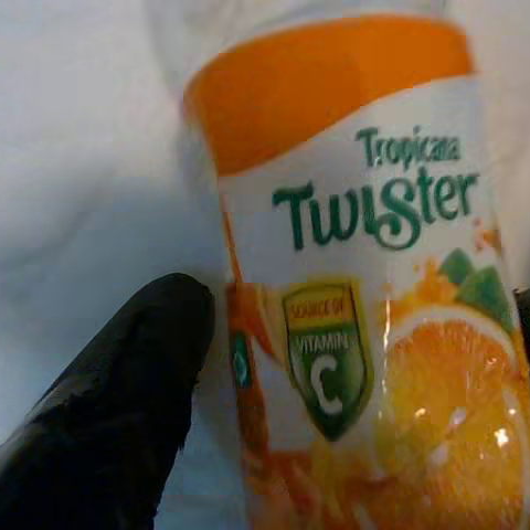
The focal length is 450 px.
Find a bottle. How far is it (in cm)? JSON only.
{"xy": [358, 276], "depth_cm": 6.6}
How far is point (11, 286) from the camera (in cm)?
9.7
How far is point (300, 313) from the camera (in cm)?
6.8
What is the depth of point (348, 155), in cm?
6.7
